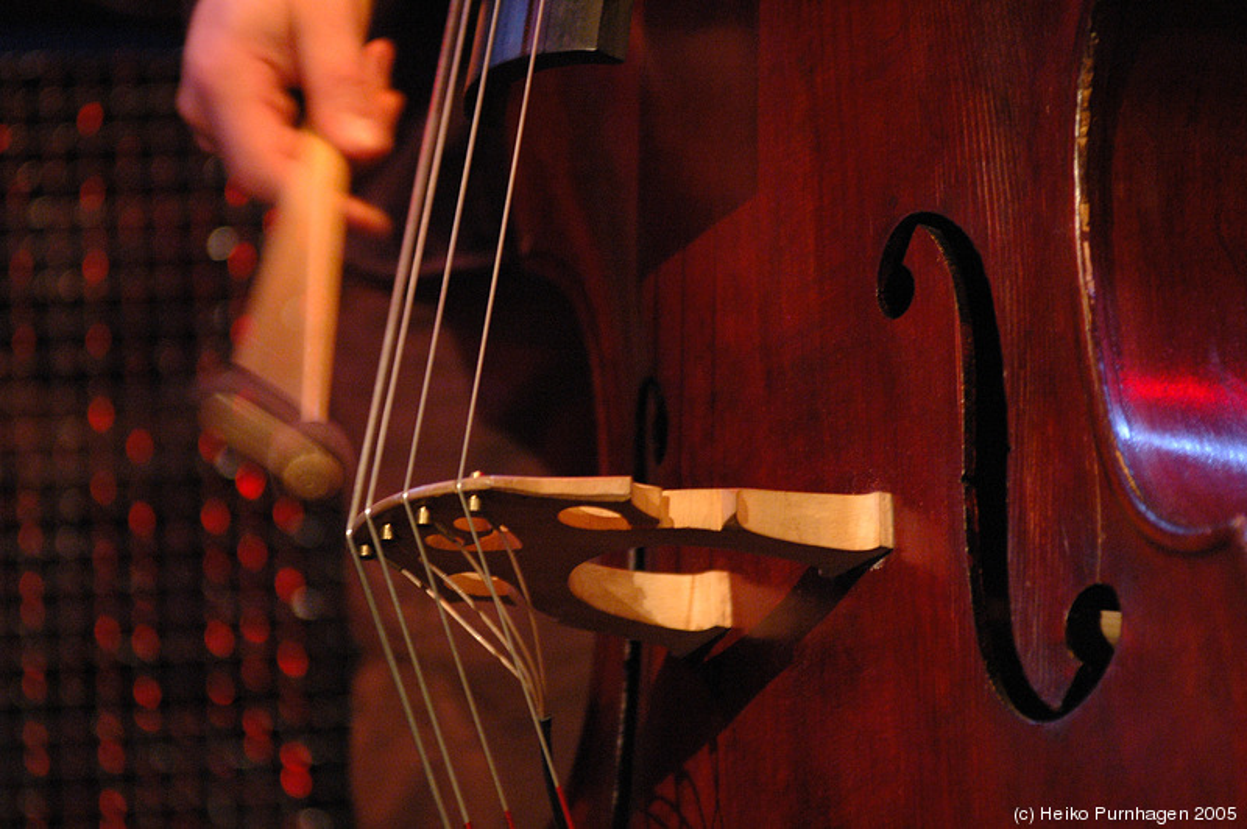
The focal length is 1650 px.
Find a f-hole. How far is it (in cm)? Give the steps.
Pixel: (993, 474)
Edge pixels: (923, 212), (1059, 717)
Size in pixels = √((1059 - 923)² + (717 - 212)²) = 523 px
Physical size ≈ 18.0 cm
Depth = focal length · physical size / size in pixels = 1650 · 18.0 / 523 = 56.8 cm
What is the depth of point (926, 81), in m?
0.615
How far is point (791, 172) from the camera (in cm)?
67.3
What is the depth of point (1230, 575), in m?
0.484
